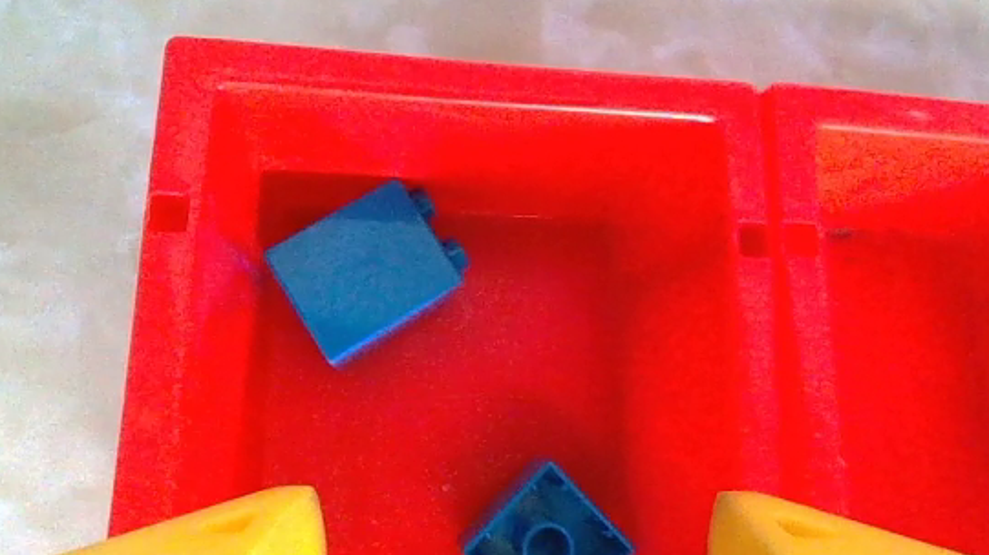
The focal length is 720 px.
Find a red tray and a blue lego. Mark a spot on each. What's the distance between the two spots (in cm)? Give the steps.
Red tray: at (602, 344), depth ≈ 21.3 cm
Blue lego: at (549, 550), depth ≈ 18.3 cm
Difference in the image plane ≈ 5.2 cm
Depth difference = 21.3 − 18.3 = 3.0 cm
Distance = √(difference in the image plane² + depth difference²) = √(5.2² + 3.0²) = 6.0 cm
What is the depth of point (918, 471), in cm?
22.0
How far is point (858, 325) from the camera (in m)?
0.227
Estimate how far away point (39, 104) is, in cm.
20.5
